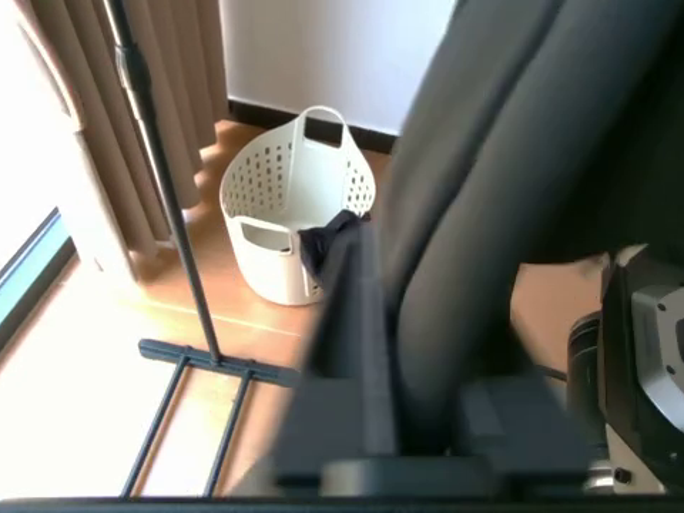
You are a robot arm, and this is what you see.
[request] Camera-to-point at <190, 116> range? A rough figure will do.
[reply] 124 centimetres
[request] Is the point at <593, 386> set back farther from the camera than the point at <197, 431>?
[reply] no
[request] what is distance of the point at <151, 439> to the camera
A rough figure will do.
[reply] 106 centimetres
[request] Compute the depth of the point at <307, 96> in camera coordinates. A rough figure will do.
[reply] 167 centimetres
